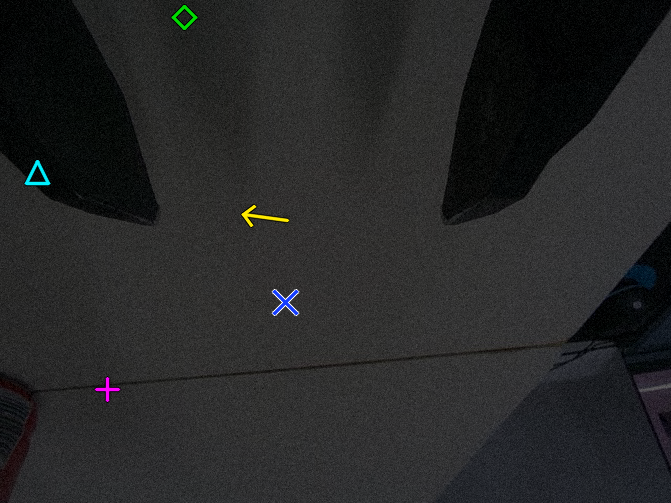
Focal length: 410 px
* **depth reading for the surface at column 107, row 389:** 23cm.
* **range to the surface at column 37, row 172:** 7cm.
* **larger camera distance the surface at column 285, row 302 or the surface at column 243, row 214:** The surface at column 285, row 302.
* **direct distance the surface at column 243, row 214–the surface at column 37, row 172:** 9cm.
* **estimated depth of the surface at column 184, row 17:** 11cm.
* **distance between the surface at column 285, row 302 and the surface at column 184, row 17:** 13cm.
